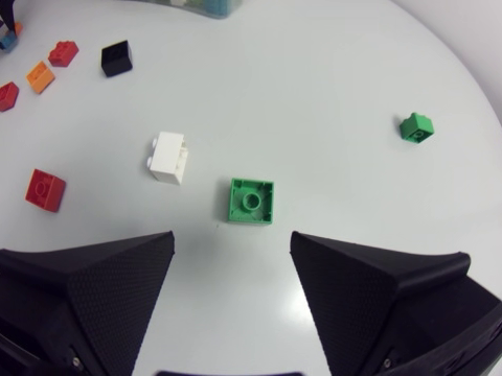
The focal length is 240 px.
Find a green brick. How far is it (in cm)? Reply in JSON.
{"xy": [250, 203], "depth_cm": 18.0}
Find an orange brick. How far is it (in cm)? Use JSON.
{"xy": [41, 76], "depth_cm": 19.7}
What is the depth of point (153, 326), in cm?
15.8
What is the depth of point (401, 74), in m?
0.26
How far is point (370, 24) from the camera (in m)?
0.29
